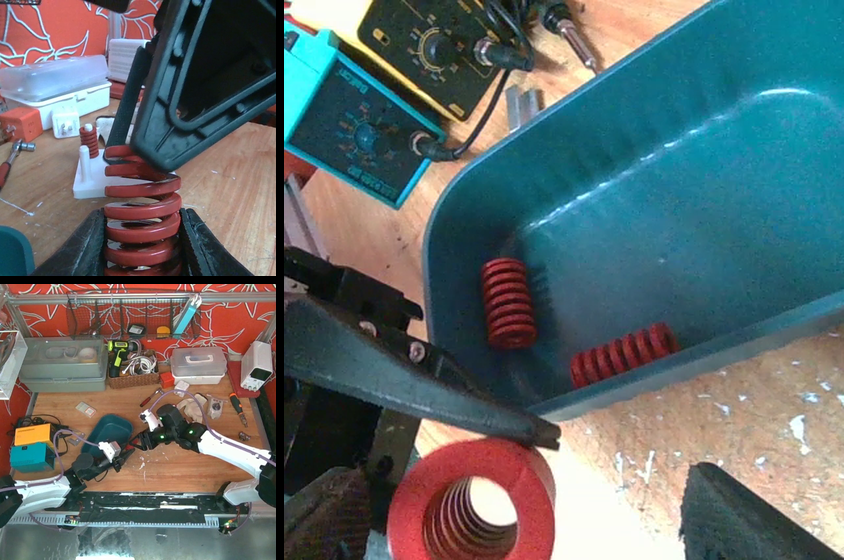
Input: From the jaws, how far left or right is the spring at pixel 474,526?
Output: 0.011 metres to the left
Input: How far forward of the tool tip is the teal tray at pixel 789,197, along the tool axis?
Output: about 0.186 metres
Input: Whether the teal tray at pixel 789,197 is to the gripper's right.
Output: yes
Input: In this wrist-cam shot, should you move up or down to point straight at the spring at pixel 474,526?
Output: down
